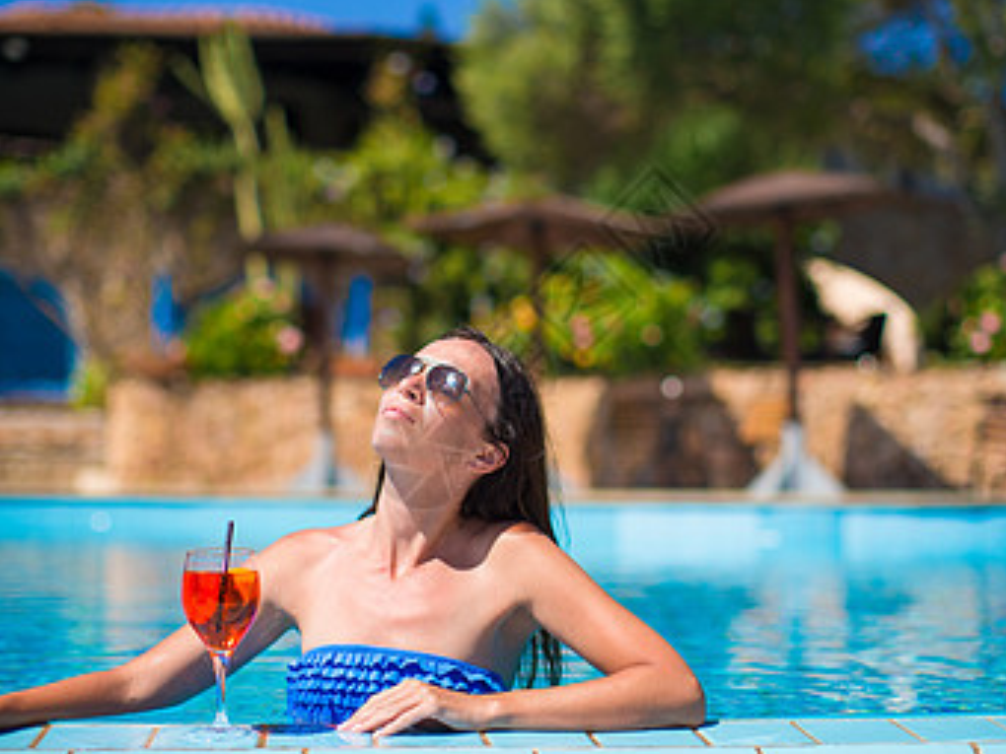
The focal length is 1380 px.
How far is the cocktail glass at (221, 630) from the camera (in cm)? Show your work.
Edge pixels: (220, 546), (220, 728)
Physical size ≈ 27.5 cm
Apparent size = 728 − 546 = 182 px
Distance = focal length × physical size / apparent size = 1380 × 27.5 / 182 = 208.5 cm
